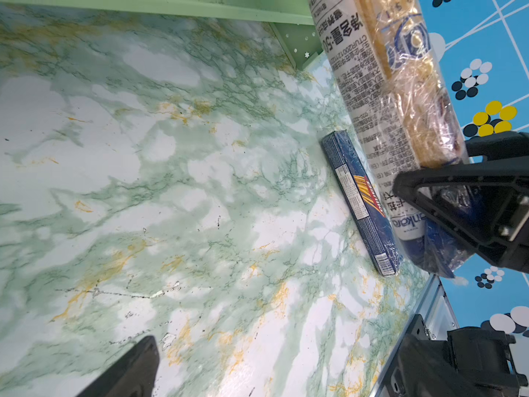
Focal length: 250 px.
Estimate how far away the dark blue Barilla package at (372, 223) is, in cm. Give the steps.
Physical size ≈ 26.4 cm
Edges: (333, 132), (394, 274)
Size in pixels = √((394 - 333)² + (274 - 132)²) = 155 px
Distance from the camera = focal length × physical size / size in pixels = 250 × 26.4 / 155 = 42.6 cm
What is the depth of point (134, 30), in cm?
27.2
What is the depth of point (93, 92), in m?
0.223
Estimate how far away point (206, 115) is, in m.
0.306
